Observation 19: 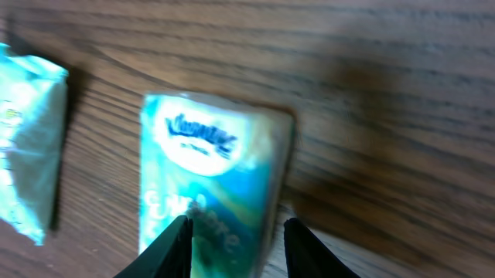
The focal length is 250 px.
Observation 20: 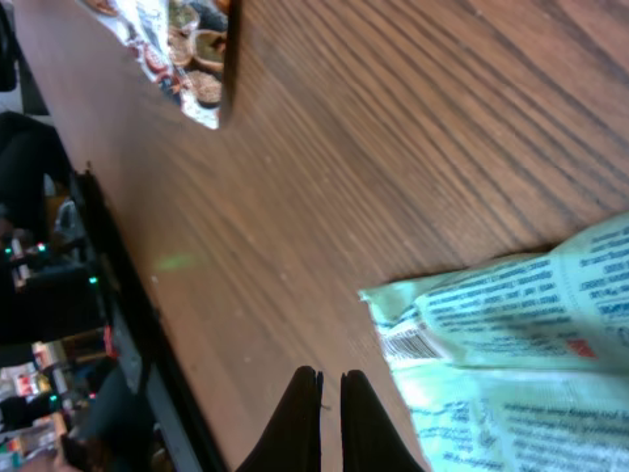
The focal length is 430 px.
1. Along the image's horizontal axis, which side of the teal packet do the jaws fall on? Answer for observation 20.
left
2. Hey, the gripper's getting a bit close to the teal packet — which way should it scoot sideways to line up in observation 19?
left
